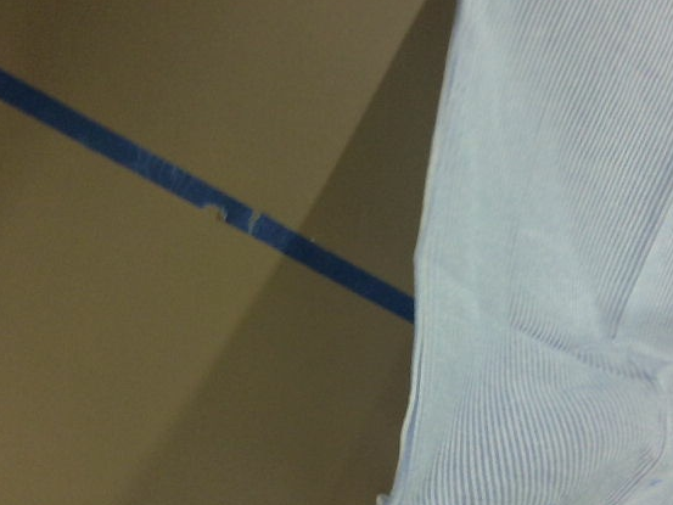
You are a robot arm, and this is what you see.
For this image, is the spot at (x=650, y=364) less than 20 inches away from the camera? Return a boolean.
true
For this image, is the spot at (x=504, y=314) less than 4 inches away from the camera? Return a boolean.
false
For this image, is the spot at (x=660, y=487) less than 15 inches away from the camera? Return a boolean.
true
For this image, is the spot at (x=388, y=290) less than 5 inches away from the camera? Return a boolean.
false
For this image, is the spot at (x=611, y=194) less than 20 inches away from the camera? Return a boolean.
true
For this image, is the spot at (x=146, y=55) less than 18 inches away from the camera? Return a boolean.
true
